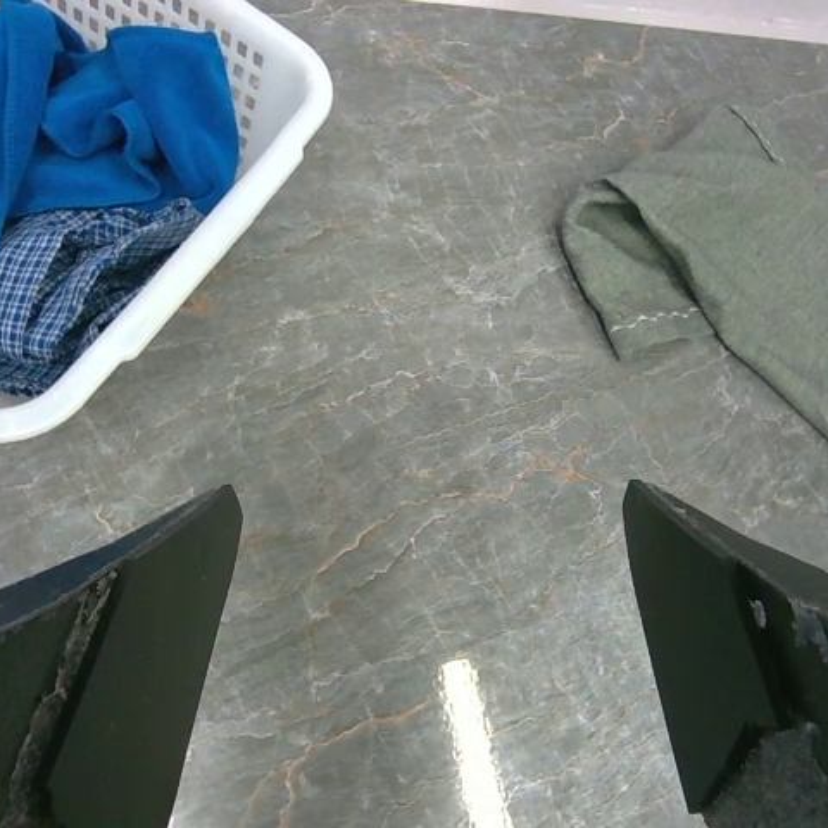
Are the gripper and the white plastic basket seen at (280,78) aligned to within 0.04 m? No
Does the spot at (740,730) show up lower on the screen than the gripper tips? Yes.
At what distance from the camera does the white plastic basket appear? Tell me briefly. I'd estimate 0.373 m.
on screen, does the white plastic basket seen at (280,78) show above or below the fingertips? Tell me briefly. The white plastic basket seen at (280,78) appears above the fingertips in the image.
